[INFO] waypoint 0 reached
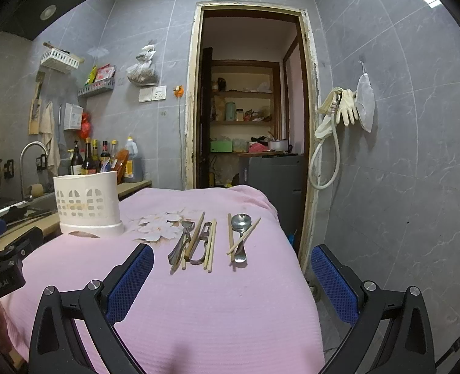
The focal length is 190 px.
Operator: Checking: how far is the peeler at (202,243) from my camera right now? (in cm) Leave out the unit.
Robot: 32.1
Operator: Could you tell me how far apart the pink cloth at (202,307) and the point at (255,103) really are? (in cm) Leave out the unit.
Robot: 240.3
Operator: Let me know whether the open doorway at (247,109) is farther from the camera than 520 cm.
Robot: no
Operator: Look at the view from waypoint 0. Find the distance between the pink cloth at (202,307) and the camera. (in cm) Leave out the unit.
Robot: 17.3
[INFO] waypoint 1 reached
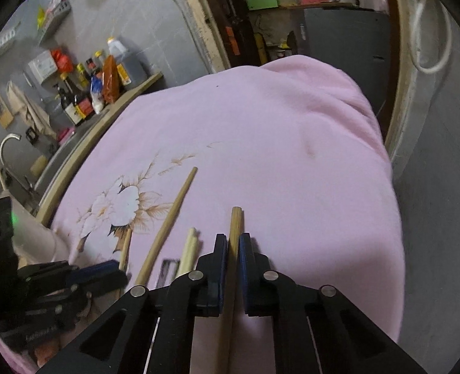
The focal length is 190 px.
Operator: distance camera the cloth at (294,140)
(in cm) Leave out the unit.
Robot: 15.9
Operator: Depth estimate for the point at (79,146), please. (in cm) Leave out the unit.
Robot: 42.1
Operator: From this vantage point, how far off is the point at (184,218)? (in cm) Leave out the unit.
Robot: 15.1
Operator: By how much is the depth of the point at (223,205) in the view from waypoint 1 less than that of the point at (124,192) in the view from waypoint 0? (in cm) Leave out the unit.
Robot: 59.0
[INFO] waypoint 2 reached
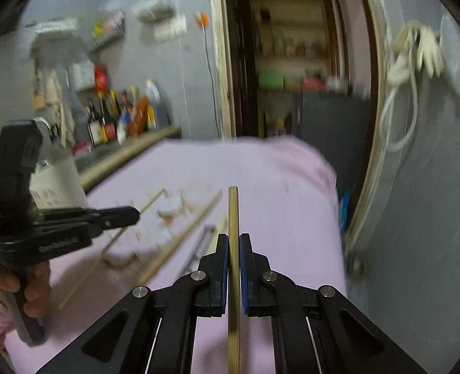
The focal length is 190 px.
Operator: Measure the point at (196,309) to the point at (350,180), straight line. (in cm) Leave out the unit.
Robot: 132.7
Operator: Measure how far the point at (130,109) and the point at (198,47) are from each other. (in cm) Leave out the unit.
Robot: 47.2
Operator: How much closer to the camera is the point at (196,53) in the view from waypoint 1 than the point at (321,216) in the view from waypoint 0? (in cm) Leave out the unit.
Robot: 50.5
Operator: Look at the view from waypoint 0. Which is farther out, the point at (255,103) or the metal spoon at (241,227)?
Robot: point at (255,103)
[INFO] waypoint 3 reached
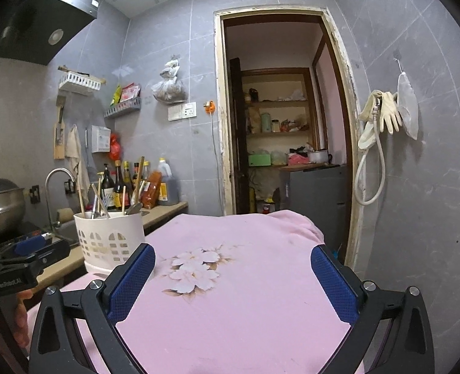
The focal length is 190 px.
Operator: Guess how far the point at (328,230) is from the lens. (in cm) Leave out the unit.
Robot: 123.2
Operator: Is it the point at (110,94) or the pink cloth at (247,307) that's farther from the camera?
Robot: point at (110,94)
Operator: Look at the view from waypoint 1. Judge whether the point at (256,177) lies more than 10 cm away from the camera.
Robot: yes
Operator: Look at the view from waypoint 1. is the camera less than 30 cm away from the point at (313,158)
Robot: yes
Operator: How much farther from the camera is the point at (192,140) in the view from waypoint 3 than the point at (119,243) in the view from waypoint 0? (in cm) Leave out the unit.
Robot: 68.1
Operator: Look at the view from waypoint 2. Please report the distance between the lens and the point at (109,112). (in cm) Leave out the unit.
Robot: 74.0
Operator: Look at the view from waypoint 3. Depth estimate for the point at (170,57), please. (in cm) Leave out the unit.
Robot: 93.3
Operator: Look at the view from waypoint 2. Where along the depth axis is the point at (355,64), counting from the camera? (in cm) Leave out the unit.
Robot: 104.3
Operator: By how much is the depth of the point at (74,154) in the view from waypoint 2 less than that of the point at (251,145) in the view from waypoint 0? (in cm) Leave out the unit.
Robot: 140.7
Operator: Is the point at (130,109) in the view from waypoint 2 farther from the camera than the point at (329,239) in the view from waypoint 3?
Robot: no
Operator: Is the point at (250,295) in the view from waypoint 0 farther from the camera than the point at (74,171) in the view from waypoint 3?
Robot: no
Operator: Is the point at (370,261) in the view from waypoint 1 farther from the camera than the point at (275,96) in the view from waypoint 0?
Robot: no
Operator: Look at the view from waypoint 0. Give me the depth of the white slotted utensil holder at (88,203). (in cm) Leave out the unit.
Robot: 29.7
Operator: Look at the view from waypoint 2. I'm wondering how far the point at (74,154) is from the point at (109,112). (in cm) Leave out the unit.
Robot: 29.1
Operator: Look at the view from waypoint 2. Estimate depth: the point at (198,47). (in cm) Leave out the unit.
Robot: 64.1
